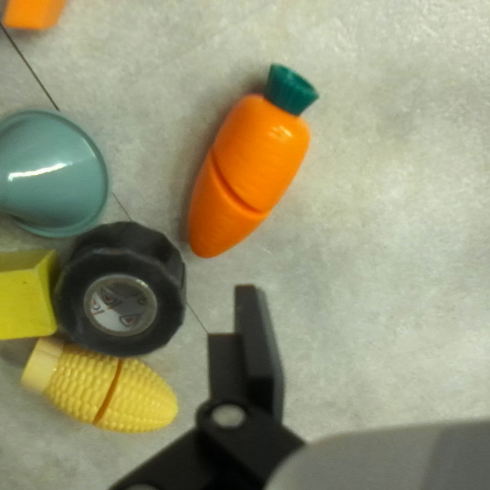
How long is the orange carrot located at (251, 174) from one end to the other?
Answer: Approximately 8.0 centimetres.
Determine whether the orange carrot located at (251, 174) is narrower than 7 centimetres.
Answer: yes
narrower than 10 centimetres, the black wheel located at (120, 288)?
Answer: yes
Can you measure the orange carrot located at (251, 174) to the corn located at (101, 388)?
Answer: Approximately 12.1 centimetres.
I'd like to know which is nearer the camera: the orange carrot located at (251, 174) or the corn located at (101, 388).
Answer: Looks like the orange carrot.
